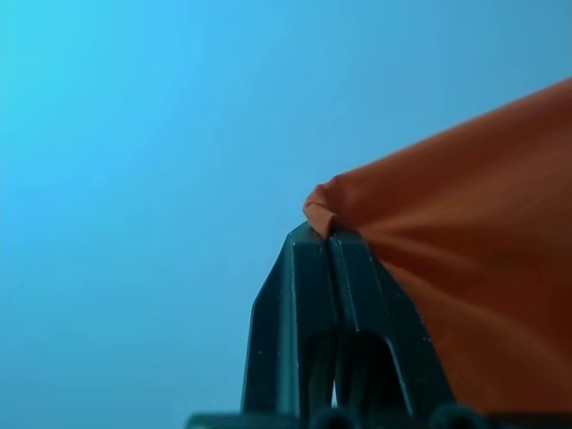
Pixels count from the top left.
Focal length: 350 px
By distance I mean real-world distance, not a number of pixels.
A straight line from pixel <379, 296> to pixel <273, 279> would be 21 mm long.
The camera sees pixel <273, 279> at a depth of 73 mm.
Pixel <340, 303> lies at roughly 66 mm from the camera.
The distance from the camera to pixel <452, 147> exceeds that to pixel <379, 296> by 27 mm.
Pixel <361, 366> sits 65 mm from the camera.
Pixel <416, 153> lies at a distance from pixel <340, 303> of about 48 mm.
